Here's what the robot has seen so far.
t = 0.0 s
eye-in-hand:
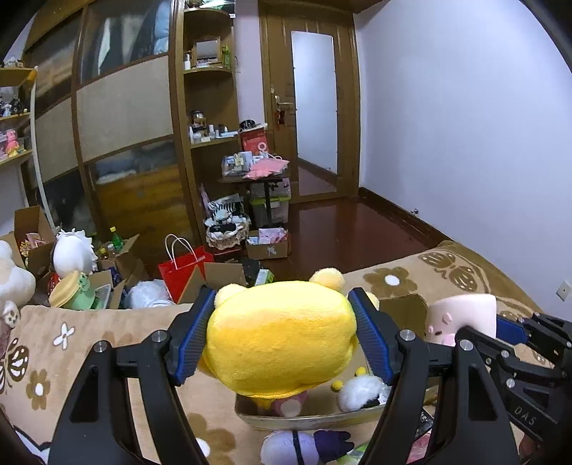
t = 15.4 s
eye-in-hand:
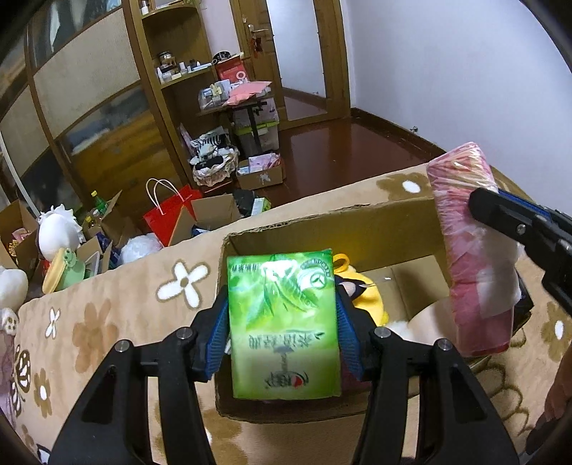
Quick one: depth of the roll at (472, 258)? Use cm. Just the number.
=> 10.1
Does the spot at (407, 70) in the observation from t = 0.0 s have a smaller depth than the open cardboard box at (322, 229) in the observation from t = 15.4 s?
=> No.
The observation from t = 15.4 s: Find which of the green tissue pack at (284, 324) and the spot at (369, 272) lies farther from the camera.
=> spot at (369, 272)
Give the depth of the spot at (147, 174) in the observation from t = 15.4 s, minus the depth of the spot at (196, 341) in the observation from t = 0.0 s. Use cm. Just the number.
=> 103.3
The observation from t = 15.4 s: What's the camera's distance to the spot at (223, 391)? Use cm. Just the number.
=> 10.5
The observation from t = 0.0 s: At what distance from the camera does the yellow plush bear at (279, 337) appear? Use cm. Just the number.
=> 8.6
